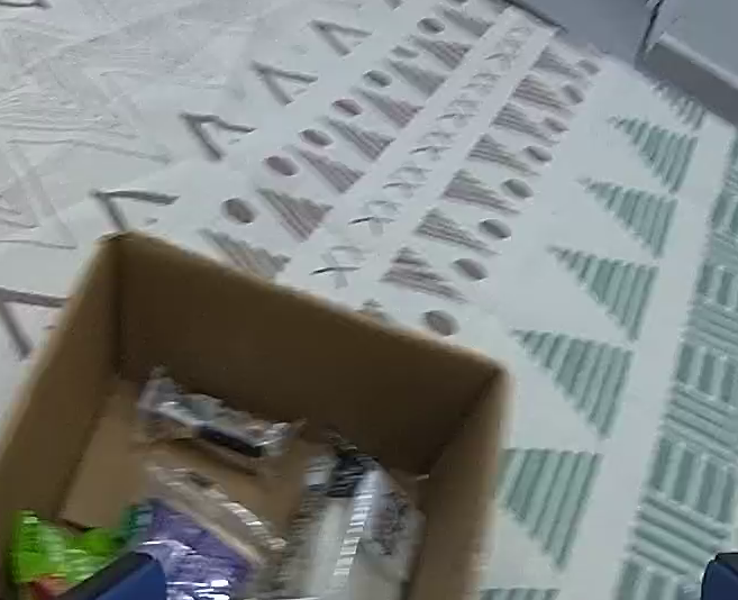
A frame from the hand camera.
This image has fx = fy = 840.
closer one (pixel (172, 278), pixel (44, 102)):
pixel (172, 278)
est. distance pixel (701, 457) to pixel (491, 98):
29 cm
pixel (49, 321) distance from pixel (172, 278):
11 cm
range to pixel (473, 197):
50 cm
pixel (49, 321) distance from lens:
36 cm
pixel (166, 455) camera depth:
33 cm
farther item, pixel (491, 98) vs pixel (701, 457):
pixel (491, 98)
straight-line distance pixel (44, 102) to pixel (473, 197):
26 cm
